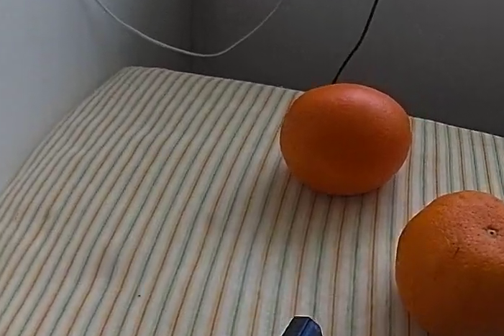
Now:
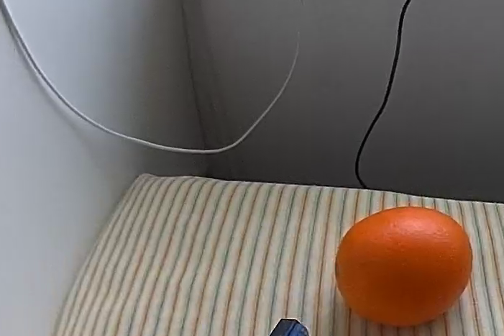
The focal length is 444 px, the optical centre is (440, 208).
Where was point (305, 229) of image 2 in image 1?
[264, 114]
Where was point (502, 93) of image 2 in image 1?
[474, 49]
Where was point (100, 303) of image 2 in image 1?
[65, 151]
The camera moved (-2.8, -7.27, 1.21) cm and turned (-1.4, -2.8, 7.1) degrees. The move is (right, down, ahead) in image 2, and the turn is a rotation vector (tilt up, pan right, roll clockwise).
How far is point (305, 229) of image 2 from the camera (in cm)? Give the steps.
Match in image 1: (264, 114)
Lens distortion: too large to triangulate
Depth by eye ≈ 28.4 cm
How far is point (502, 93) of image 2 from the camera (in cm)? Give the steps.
Match in image 1: (474, 49)
Lens distortion: too large to triangulate
Depth by eye ≈ 45.3 cm
